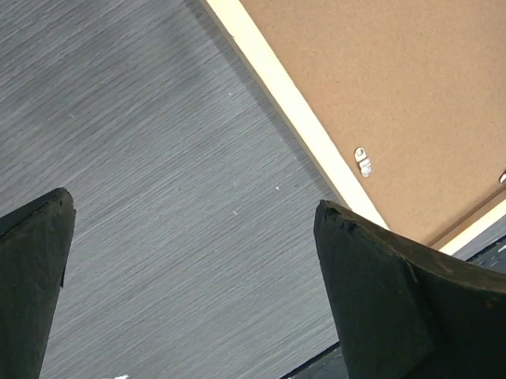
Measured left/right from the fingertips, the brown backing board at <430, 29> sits 15.4 cm right.
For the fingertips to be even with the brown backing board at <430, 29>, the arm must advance 15.3 cm.
